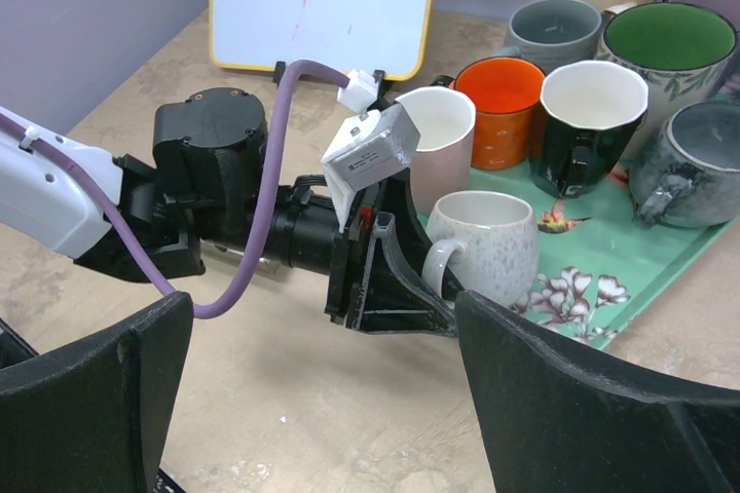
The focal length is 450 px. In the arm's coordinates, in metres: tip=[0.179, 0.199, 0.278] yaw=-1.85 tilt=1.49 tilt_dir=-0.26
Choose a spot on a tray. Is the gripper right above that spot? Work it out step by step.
Tray: at (612, 264)
Spot straight below the gripper: (396, 448)
Offset right in the picture: about 0.212 m
Offset up in the picture: about 0.149 m
Picture right, in the arm's axes = (cos(yaw), sin(yaw)) = (cos(-1.85), sin(-1.85)) = (-0.276, -0.961)
Picture up, in the arm's axes = (-sin(yaw), cos(yaw)) = (0.961, -0.276)
Move = offset right * picture right + offset up * picture up = 0.212 * (-0.276, -0.961) + 0.149 * (0.961, -0.276) = (0.085, -0.245) m
Target = tip + move = (0.179, 0.199) + (0.085, -0.245) = (0.264, -0.046) m
Length of the move = sqrt(0.085^2 + (-0.245)^2) = 0.259 m
Lined up (within 0.02 m)? 0.259 >= 0.02, so no
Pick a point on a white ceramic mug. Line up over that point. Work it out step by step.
White ceramic mug: at (442, 112)
Spot straight below the gripper: (396, 448)
Offset right in the picture: about 0.075 m
Offset up in the picture: about 0.274 m
Picture right, in the arm's axes = (cos(yaw), sin(yaw)) = (cos(-1.85), sin(-1.85)) = (-0.276, -0.961)
Picture up, in the arm's axes = (-sin(yaw), cos(yaw)) = (0.961, -0.276)
Move = offset right * picture right + offset up * picture up = 0.075 * (-0.276, -0.961) + 0.274 * (0.961, -0.276) = (0.243, -0.148) m
Target = tip + move = (0.179, 0.199) + (0.243, -0.148) = (0.422, 0.051) m
Length of the move = sqrt(0.243^2 + (-0.148)^2) = 0.285 m
Lined up already (within 0.02 m)? 0.285 >= 0.02, so no
